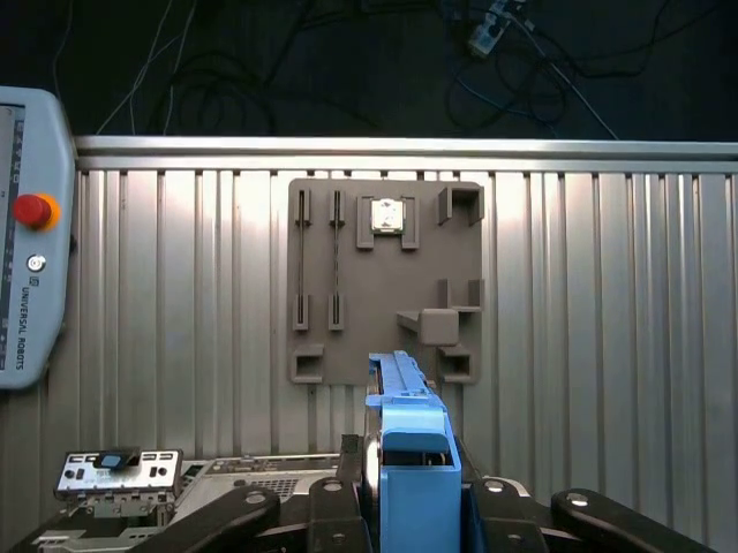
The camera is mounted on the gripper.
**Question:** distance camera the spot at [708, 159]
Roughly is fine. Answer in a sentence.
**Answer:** Relative to the camera, the spot at [708, 159] sits at a depth of 20 inches.

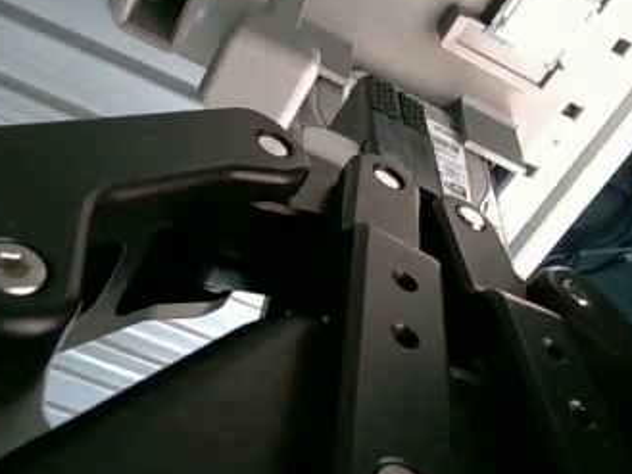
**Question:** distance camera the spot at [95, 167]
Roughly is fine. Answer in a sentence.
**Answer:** Relative to the camera, the spot at [95, 167] sits at a depth of 4 inches.

